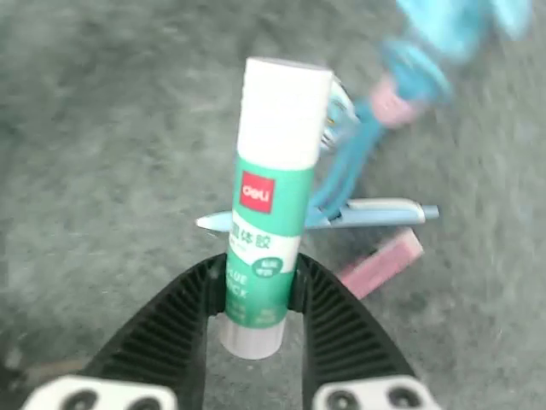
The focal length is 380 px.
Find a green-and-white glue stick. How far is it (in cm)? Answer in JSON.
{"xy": [285, 93], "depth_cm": 9.1}
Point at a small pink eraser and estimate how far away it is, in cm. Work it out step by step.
Pixel: (372, 271)
Opposite edges: (374, 253), (391, 277)
Apparent size = √((391 - 374)² + (277 - 253)²) = 29 px
Real size ≈ 1.8 cm
Distance = focal length × real size / apparent size = 380 × 1.8 / 29 = 23.6 cm
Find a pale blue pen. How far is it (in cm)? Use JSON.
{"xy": [376, 211], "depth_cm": 22.8}
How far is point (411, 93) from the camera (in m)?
0.228
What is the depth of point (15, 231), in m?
0.202
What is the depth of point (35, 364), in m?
0.213
